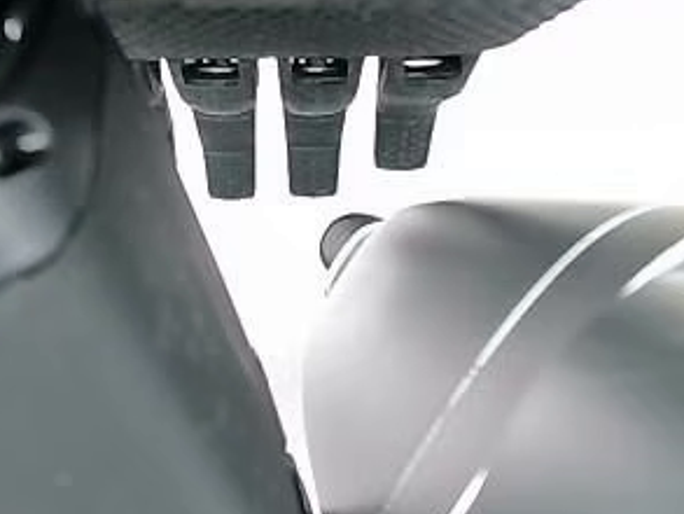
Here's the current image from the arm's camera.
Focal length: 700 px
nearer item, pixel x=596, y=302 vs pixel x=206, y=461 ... pixel x=206, y=461
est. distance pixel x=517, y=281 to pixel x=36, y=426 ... 0.069m
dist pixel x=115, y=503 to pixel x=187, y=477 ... 0.008m
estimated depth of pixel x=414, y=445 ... 0.099m
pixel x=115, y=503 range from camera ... 0.070m
